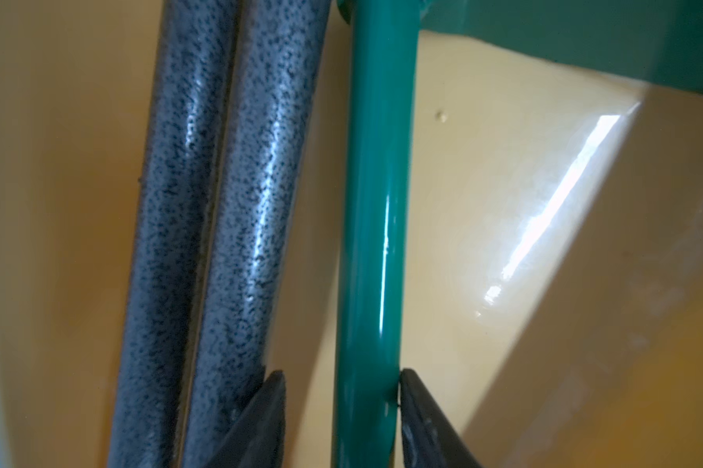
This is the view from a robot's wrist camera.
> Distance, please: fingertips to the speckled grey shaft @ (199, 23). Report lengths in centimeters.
~11.5 cm
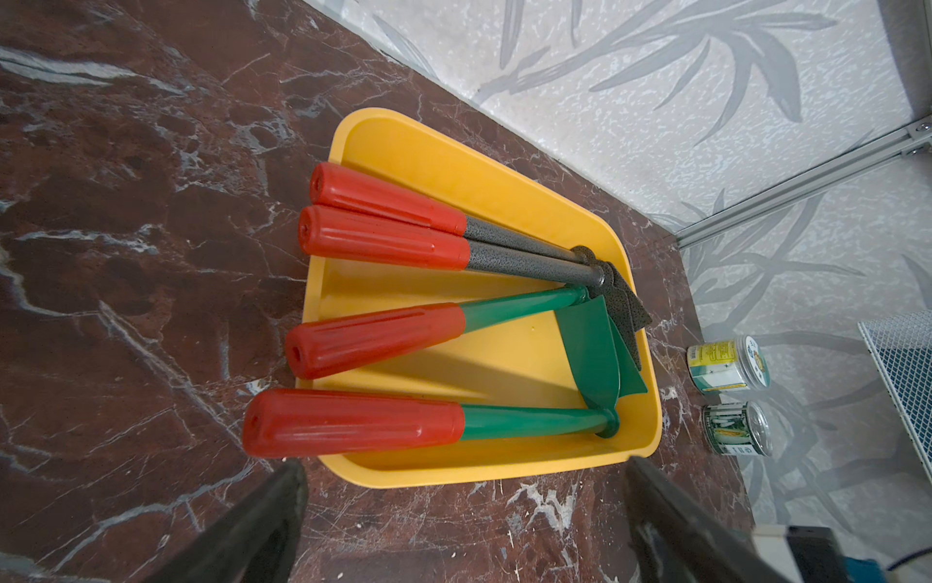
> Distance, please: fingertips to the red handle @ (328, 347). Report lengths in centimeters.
~9.0 cm
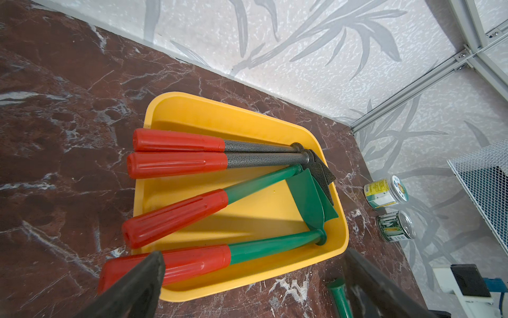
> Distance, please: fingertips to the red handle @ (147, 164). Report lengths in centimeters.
~14.2 cm
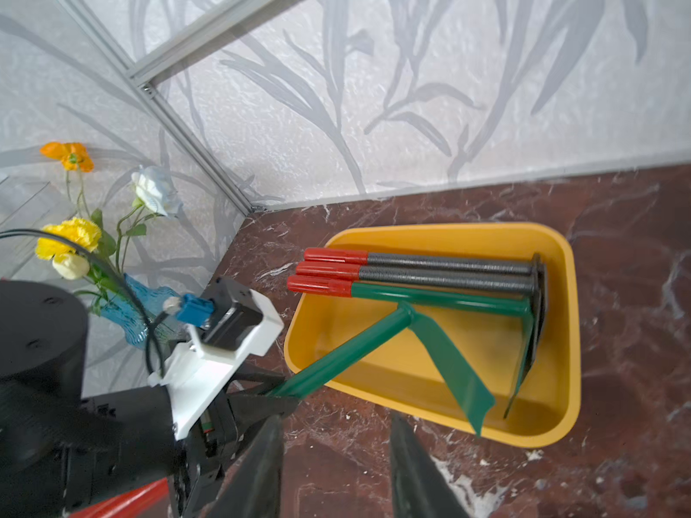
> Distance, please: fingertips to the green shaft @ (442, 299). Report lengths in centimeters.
~33.7 cm
